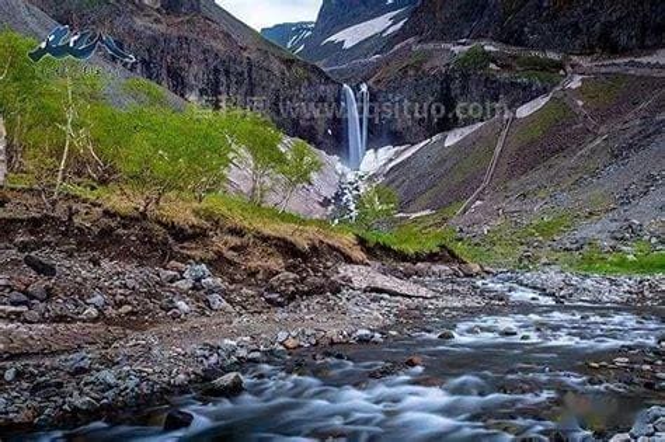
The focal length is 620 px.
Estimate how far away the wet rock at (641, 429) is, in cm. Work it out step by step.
Edge pixels: (629, 432), (654, 428)
Actual size ≈ 33.3 cm
Size in the image = sqrt((654 - 629)^2 + (432 - 428)^2) = 25 px
Distance from the camera = focal length * actual size / size in the image = 620 * 33.3 / 25 = 825.8 cm
